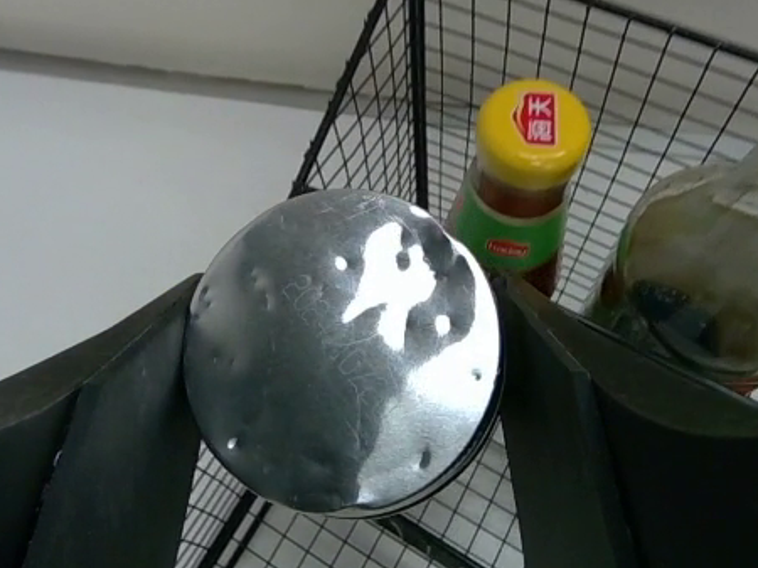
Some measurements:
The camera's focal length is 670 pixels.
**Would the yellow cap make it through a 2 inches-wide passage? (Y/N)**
Y

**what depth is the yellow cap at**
It's 7.5 inches away.

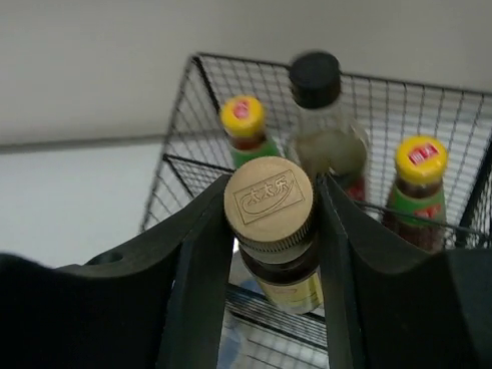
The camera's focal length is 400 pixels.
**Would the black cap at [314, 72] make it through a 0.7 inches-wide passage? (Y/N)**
N

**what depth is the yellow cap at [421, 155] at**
It's 10.0 inches away.

